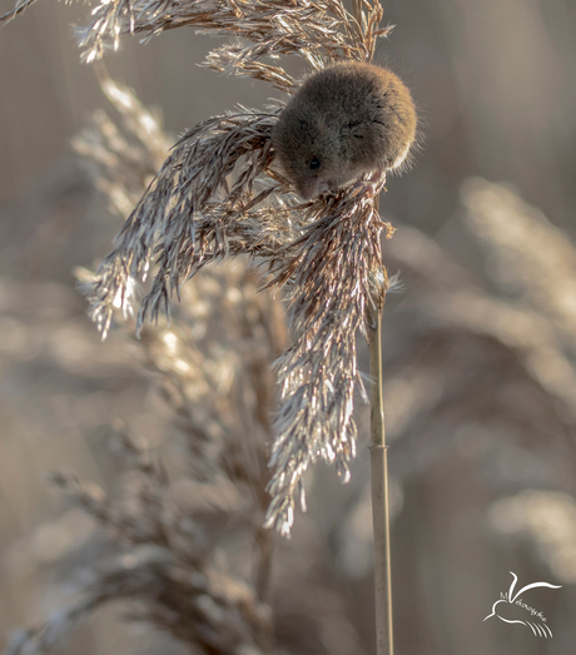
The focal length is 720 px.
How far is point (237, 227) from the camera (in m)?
0.22
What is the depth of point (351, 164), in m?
0.21
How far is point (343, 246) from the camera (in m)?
0.21
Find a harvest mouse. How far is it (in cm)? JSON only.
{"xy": [344, 127], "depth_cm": 20.6}
